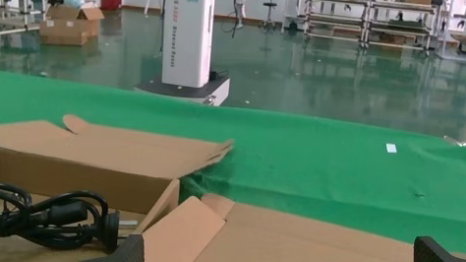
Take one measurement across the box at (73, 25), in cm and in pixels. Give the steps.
Real size: about 71.8 cm
Endpoints: (41, 24), (98, 27)
Size in the image = sqrt((98 - 41)^2 + (27 - 24)^2) = 57 px
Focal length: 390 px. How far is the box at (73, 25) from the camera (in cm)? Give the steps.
Distance = focal length * real size / size in the image = 390 * 71.8 / 57 = 491.3 cm
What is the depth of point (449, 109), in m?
3.53
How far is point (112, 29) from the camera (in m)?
5.86
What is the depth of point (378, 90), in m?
3.95
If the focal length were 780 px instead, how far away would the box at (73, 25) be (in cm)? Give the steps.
Distance = focal length * real size / size in the image = 780 * 71.8 / 57 = 982.5 cm
